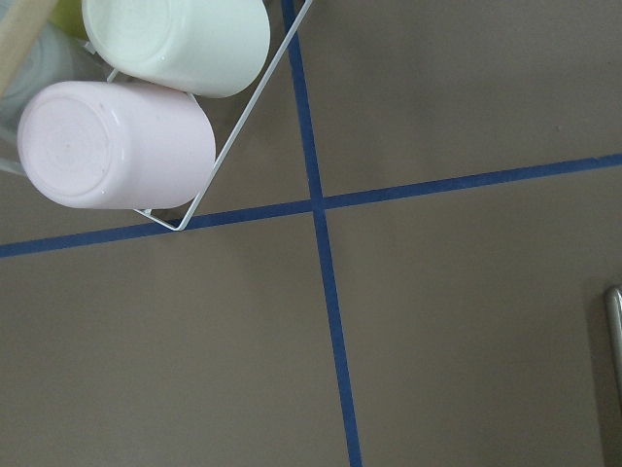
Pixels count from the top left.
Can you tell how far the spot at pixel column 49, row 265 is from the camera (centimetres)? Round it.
Maybe 36 cm.
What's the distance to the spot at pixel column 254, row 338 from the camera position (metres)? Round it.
Roughly 0.37 m.
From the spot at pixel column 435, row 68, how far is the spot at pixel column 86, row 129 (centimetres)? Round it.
My estimate is 28 cm.
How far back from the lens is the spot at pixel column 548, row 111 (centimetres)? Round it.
37 cm.
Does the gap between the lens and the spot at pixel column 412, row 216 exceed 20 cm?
yes
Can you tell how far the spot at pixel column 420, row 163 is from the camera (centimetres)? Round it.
37 cm.
